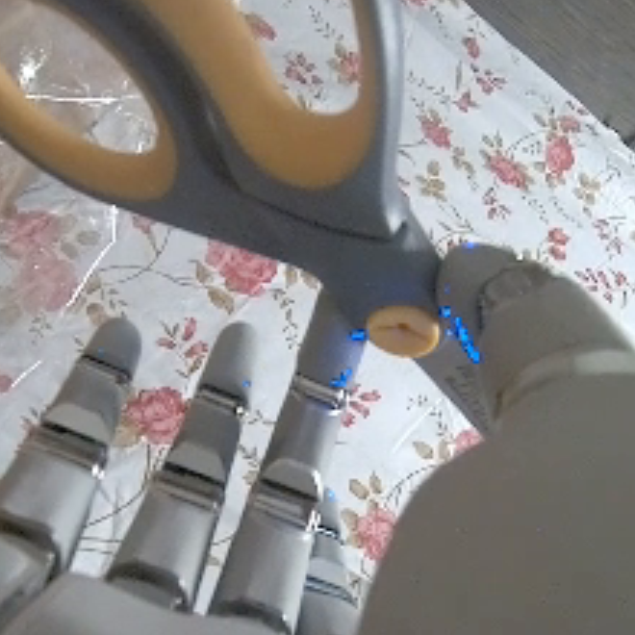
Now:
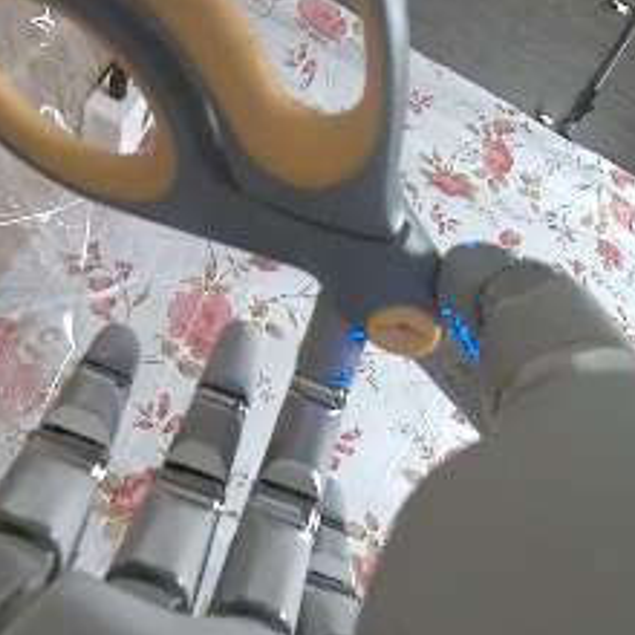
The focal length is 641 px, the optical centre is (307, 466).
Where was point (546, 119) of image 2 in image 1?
[613, 130]
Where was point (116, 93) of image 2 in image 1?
hidden
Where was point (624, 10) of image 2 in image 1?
out of view
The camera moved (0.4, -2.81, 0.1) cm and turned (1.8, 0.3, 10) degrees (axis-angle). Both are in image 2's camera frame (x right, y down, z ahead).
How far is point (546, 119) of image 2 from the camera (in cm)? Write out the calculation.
Same point in image 1: (613, 130)
Lens distortion: small, but non-square pixels can throw off triangulation
Estimated depth ≈ 185.6 cm
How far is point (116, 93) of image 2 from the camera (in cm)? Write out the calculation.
Same point in image 1: hidden, so can't triangulate
Estimated depth ≈ 69.4 cm
